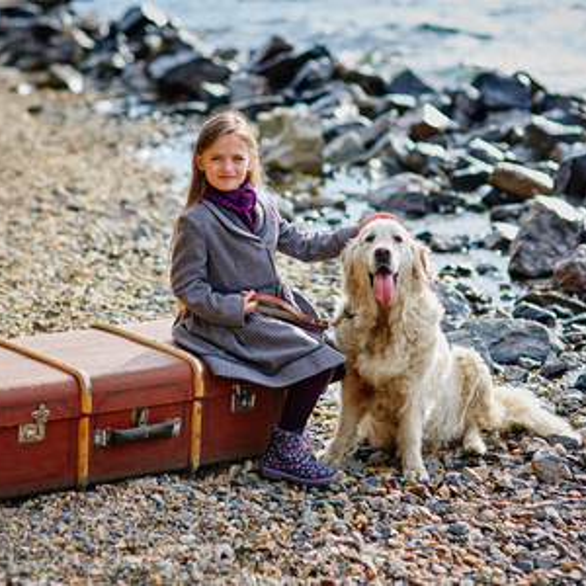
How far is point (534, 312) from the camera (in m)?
7.062
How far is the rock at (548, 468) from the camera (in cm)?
441.8
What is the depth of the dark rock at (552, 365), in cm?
603.9
